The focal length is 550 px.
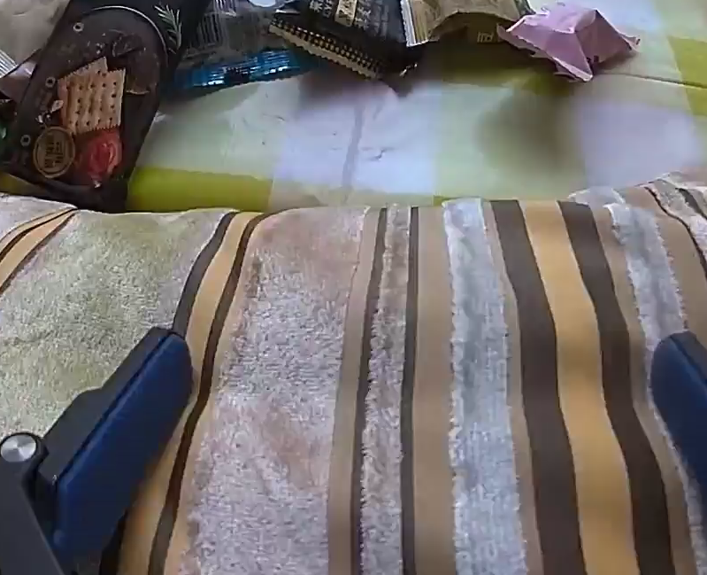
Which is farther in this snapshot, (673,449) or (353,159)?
(353,159)

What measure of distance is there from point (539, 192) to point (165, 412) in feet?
0.468

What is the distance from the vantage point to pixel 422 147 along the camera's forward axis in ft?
0.630

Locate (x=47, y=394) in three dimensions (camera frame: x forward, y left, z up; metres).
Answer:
(0.112, 0.071, -0.028)

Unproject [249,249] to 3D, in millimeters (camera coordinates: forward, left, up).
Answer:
(138, 27, 9)

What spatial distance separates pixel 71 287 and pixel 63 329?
0.013 meters

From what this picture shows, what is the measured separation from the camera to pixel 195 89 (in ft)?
0.683

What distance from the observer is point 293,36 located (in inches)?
7.45

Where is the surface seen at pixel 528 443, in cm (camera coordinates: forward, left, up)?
(9.8, -3.2, -3.1)

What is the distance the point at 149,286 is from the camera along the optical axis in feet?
0.429

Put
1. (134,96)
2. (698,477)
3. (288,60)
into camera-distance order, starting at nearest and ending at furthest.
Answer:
(698,477)
(134,96)
(288,60)

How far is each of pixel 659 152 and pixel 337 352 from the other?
158 mm

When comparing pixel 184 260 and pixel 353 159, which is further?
pixel 353 159

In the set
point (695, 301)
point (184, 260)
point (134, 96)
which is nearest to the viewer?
point (695, 301)

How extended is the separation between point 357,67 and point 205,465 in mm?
161

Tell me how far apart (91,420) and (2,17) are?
20.5 centimetres

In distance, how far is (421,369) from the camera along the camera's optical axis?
111mm

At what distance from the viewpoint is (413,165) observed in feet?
0.619

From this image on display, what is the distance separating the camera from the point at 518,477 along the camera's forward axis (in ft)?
0.308

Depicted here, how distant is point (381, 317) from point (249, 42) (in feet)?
0.474

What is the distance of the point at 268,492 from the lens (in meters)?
0.096

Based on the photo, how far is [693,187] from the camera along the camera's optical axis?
0.131 meters

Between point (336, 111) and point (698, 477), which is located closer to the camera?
point (698, 477)
